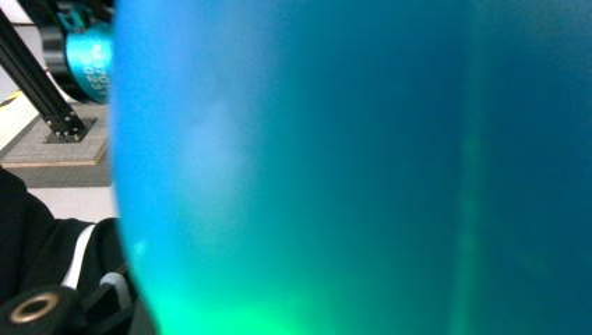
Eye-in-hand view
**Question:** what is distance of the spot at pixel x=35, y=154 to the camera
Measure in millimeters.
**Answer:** 1326

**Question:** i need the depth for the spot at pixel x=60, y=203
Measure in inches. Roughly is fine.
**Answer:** 44

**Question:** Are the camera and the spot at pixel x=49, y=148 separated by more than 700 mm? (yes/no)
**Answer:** Yes

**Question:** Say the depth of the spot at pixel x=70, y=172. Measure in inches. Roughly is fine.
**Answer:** 49

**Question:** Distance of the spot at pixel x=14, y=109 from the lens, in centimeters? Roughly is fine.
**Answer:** 158

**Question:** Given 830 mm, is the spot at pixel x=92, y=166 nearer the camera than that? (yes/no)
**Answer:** No

